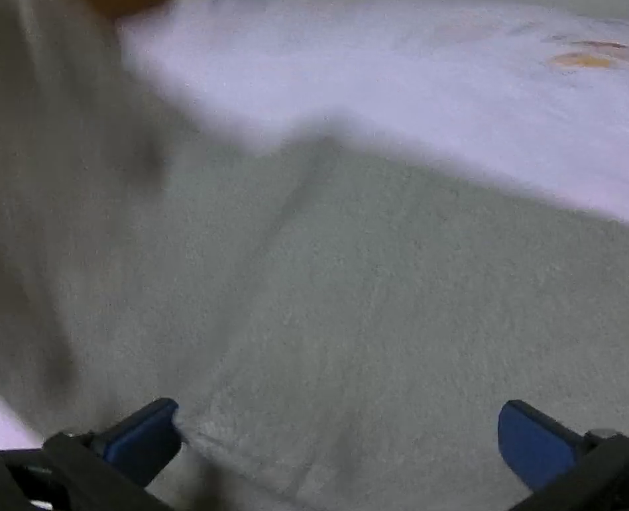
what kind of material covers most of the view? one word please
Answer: fabric
Work out whether the point located at x=487, y=315 or the spot at x=131, y=3 is the more distant one.
Answer: I think the spot at x=131, y=3.
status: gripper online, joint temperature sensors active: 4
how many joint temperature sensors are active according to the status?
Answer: there are 4 joint temperature sensors active.
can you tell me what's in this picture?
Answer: a close-up of a soft grey cloth lying over a pale surface, with two dark gripper fingers with blue pads at the bottom corners.
For my depth test, please say which of the point located at x=421, y=89 and the spot at x=594, y=250 is the farther object.
Answer: Farther: the point located at x=421, y=89
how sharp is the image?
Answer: fairly soft and blurry
how far apart the point located at x=487, y=315 and the point located at x=421, y=89
Answer: Somewhere around 33.3 cm.
